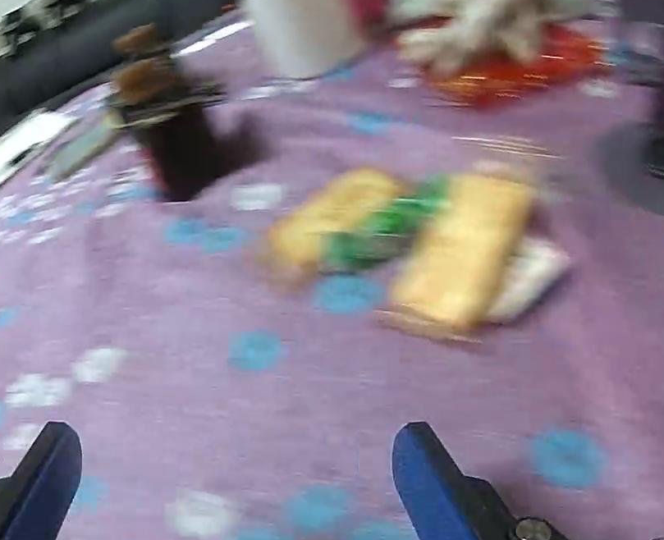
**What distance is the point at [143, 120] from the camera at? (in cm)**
29.5 centimeters

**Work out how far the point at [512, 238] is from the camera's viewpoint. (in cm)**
18.6 centimeters

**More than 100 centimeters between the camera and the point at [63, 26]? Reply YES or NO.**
YES

